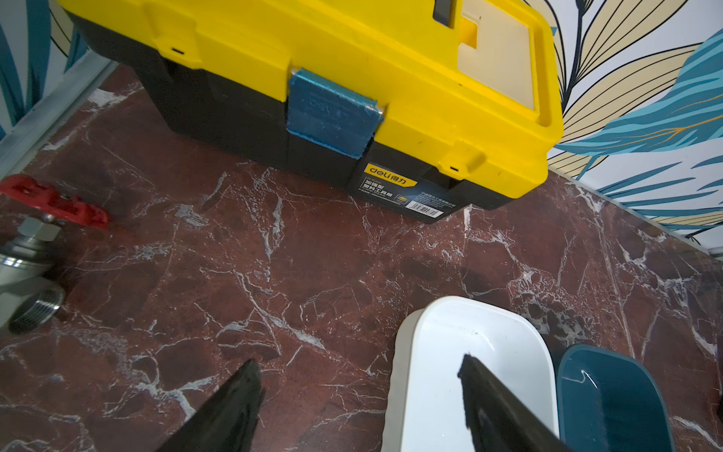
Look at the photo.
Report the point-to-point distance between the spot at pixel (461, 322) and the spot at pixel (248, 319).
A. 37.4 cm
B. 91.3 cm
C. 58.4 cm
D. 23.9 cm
D. 23.9 cm
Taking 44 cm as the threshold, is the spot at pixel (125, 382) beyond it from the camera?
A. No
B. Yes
A. No
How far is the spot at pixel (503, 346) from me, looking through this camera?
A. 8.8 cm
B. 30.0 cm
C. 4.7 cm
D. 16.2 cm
B. 30.0 cm
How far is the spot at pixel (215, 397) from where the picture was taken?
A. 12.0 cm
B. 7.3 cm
B. 7.3 cm
